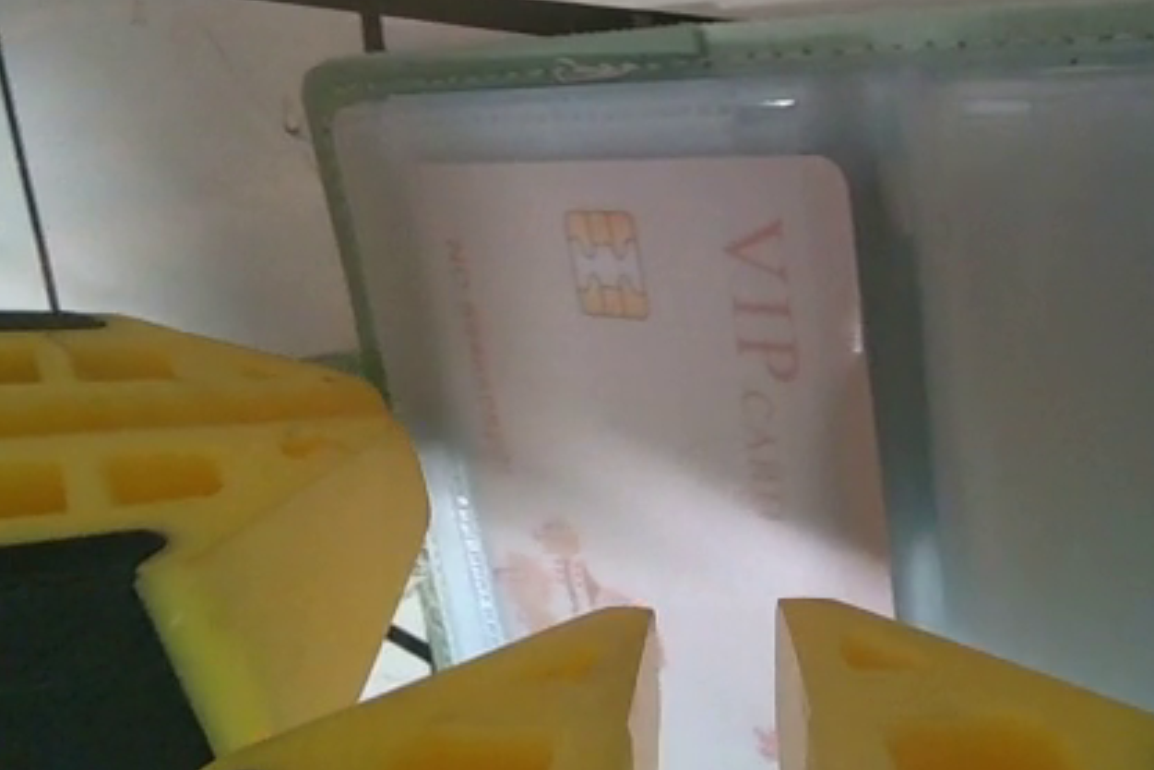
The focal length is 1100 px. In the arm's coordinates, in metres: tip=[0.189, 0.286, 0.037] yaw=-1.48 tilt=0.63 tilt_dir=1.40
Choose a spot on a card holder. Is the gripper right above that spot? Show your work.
Card holder: at (997, 37)
Spot straight below the gripper: (819, 560)
Gap right in the image: about 0.012 m
Gap up in the image: about 0.050 m
Image right, in the arm's axes = (cos(yaw), sin(yaw)) = (cos(-1.48), sin(-1.48)) = (0.091, -0.996)
Image up, in the arm's axes = (-sin(yaw), cos(yaw)) = (0.996, 0.091)
Move = gap right * image right + gap up * image up = 0.012 * (0.091, -0.996) + 0.050 * (0.996, 0.091) = (0.051, -0.007) m
Target = tip + move = (0.189, 0.286) + (0.051, -0.007) = (0.240, 0.279) m
Distance to move = sqrt(0.051^2 + (-0.007)^2) = 0.051 m
Lined up (within 0.02 m)? 0.051 >= 0.02, so no
